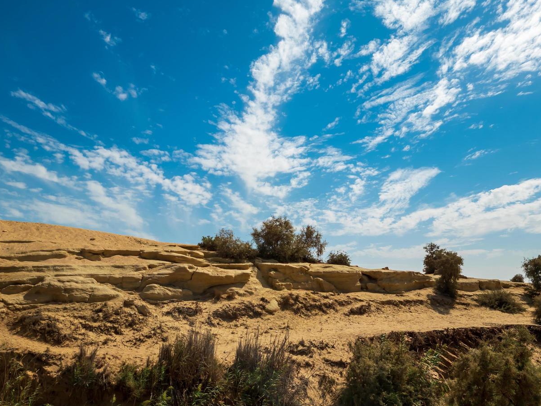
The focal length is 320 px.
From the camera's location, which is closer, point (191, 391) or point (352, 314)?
point (191, 391)

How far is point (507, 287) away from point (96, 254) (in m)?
22.8

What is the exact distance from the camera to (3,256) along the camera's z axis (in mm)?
11693

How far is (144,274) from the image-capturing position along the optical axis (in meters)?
11.8

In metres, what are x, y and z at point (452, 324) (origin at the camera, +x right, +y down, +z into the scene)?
(7.15, 4.81, 12.55)

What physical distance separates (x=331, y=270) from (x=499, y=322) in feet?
23.9

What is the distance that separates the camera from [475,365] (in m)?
5.28

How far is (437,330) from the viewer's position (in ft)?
36.6

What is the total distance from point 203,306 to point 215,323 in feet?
3.13

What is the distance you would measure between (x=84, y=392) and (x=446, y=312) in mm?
14724

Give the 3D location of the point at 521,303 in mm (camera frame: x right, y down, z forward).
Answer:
(13660, 5472, 17254)

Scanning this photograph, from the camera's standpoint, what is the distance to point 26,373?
23.9ft

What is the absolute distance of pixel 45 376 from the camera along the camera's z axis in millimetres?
7311

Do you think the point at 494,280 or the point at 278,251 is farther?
the point at 494,280

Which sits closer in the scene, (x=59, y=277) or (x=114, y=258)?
(x=59, y=277)

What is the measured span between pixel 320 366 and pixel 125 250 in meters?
9.16

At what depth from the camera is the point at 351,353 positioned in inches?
367

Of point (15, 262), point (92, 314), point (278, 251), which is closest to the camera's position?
point (92, 314)

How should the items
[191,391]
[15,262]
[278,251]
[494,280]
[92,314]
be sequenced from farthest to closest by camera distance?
[494,280] > [278,251] > [15,262] > [92,314] > [191,391]

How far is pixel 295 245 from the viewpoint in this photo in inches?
673

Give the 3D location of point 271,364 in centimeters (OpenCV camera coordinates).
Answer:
(4, 393, 783)

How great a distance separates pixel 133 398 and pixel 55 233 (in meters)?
12.4

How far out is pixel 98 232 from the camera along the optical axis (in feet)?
60.6
